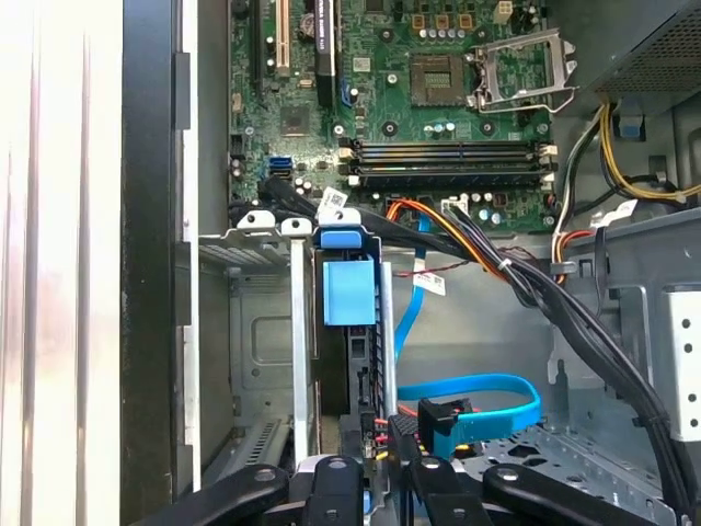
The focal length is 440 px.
Input: Work out how far the green circuit board near 438,99 is from the camera's viewpoint. In cm, please.
Output: Roughly 33.0 centimeters from the viewpoint.
Input: Work out how far the surface at 98,406 is from the camera's viewpoint. In cm, please.
Output: Roughly 32.2 centimeters from the viewpoint.
Input: Work out how far the disk near 348,294 is from the camera's viewpoint. In cm, please.
Output: Roughly 17.8 centimeters from the viewpoint.
Input: Work out how far the surface at 461,143 is from the camera's viewpoint. In cm, please.
Output: Roughly 32.3 centimeters from the viewpoint.
Input: Work out how far the surface at 421,110 is from the camera's viewpoint. In cm, please.
Output: Roughly 33.0 centimeters from the viewpoint.
Input: Work out how far the surface at 445,483 is from the camera's viewpoint. In cm, please.
Output: Roughly 10.4 centimeters from the viewpoint.
Input: So how far away from us is the surface at 167,422 in this picture in cm?
Output: 15.6 centimeters or so.
